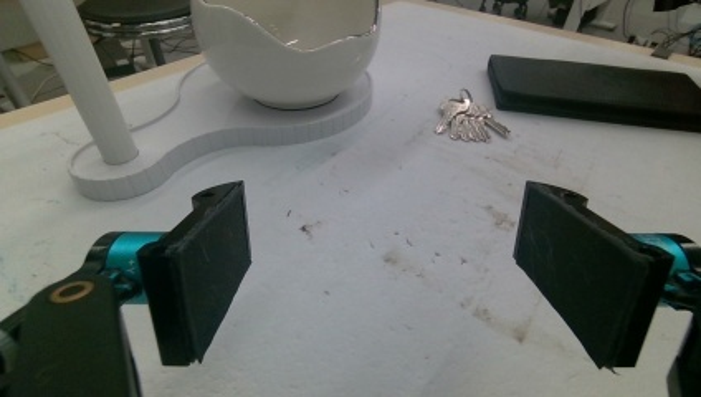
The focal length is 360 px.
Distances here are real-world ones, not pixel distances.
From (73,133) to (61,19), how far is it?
12.5 centimetres

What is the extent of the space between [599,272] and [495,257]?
0.405 feet

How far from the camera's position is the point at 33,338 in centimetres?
5.3

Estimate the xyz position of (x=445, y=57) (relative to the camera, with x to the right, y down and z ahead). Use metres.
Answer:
(0.110, -0.164, 0.415)

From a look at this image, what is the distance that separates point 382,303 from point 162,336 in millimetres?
114

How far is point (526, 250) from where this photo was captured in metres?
0.10

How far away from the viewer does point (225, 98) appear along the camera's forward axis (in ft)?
0.94

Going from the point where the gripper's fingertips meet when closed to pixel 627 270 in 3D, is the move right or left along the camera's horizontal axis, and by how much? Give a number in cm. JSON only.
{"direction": "right", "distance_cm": 4.3}

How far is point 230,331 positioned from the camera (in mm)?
156

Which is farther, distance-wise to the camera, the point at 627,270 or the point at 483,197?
the point at 483,197

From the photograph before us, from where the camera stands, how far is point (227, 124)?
25.8 centimetres

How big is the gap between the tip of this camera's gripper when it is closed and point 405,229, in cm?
9.6

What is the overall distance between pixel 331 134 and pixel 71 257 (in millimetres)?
179

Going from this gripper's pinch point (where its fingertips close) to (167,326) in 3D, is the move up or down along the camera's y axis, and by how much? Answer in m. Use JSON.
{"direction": "down", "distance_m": 0.018}

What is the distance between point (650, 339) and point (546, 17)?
334.9 cm

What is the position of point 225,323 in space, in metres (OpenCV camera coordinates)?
(-0.055, 0.055, 0.159)

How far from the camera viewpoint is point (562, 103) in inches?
12.07

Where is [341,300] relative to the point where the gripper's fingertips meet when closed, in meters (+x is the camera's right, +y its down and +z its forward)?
(-0.014, 0.041, 0.056)

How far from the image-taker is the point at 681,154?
280mm

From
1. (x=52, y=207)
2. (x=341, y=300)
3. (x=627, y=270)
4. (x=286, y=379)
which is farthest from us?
(x=52, y=207)

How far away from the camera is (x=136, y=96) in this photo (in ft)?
0.96

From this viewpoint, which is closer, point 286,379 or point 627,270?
point 627,270

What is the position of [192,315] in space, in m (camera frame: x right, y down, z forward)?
(-0.032, 0.023, 0.072)

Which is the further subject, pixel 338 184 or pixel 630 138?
pixel 630 138

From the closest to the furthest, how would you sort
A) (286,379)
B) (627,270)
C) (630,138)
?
1. (627,270)
2. (286,379)
3. (630,138)

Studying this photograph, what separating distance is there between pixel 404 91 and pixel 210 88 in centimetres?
17.4

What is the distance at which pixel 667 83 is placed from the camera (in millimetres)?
338
